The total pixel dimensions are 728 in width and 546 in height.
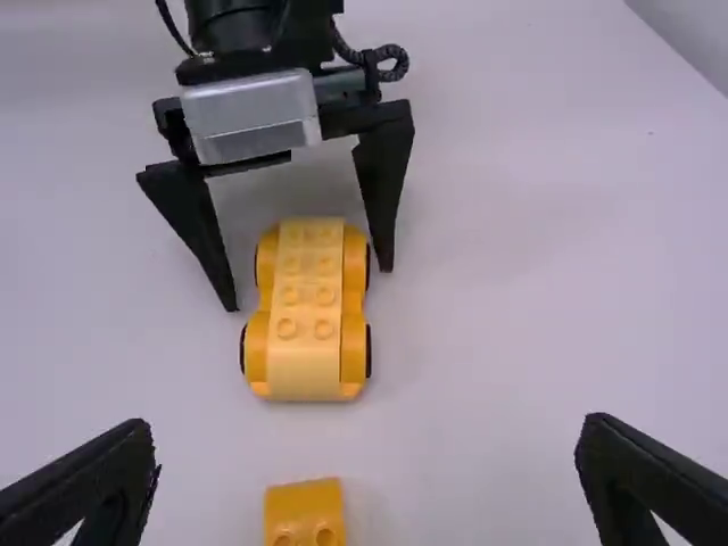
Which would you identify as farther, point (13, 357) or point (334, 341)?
point (13, 357)

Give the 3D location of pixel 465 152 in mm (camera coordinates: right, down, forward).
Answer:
(70, -87, 309)

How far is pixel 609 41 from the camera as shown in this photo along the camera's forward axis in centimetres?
38.5

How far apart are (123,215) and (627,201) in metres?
0.32

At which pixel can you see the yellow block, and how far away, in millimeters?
[304,513], 177 millimeters

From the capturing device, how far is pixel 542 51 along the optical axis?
0.37 metres

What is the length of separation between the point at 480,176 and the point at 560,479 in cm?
18.7

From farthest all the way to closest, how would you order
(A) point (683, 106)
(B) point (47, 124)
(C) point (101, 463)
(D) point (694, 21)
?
(D) point (694, 21), (A) point (683, 106), (B) point (47, 124), (C) point (101, 463)

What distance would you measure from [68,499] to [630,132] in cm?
38.4

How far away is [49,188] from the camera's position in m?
0.28

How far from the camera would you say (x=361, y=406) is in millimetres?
221

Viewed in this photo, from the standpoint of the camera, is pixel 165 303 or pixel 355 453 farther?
pixel 165 303

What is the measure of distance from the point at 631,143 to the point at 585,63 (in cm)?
9.4

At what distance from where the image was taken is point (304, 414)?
21.8cm

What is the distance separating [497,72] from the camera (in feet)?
1.17

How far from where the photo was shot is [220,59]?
14.8 centimetres

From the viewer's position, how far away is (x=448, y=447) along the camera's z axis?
0.21 m

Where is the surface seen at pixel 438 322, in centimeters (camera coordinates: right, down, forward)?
(4.0, 2.4, 24.5)
